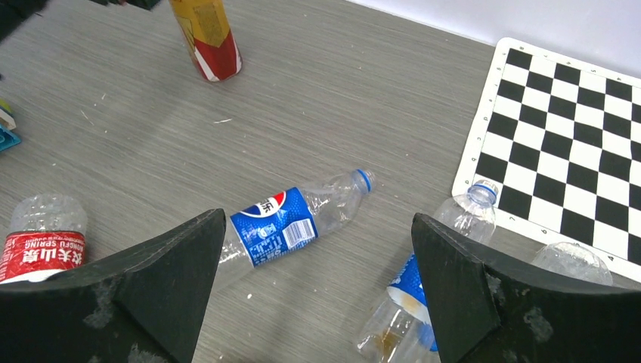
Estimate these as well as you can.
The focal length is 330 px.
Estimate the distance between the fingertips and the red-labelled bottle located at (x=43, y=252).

0.314 meters

